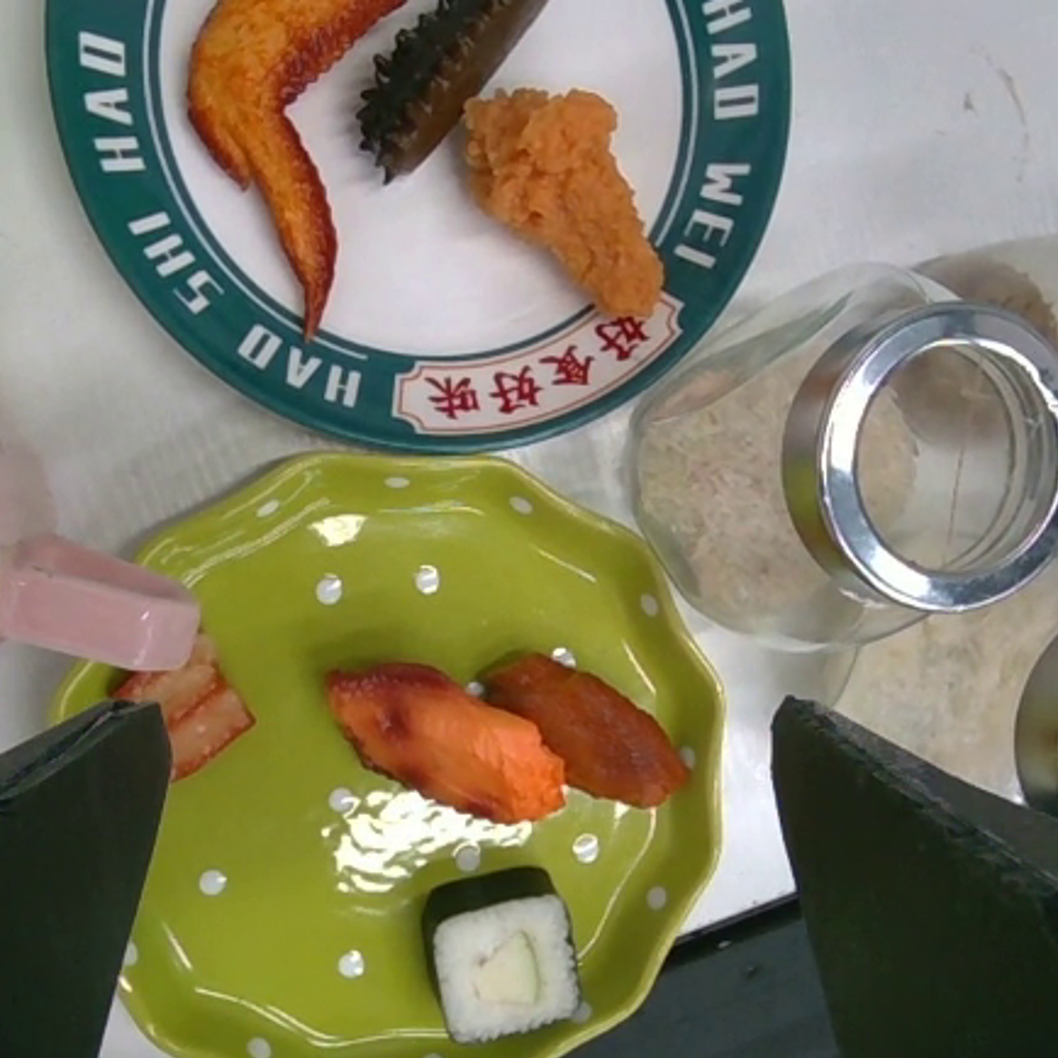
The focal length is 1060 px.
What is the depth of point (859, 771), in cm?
11.7
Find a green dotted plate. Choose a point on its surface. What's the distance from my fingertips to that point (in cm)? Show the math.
Where the fingertips would meet: pixel (463, 727), depth ≈ 14.9 cm
Green dotted plate: pixel (379, 559), depth ≈ 30.6 cm
Forward = object depth - fingertip depth = 30.6 - 14.9 = 15.7 cm
Right of the fingertips ≈ -2.6 cm
Down from the fingertips ≈ -2.9 cm
Total distance = sqrt(forward^2 + right^2 + down^2) = sqrt(15.7^2 + (-2.6)^2 + (-2.9)^2) = 16.2 cm
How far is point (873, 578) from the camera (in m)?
0.230
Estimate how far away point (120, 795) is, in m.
0.132
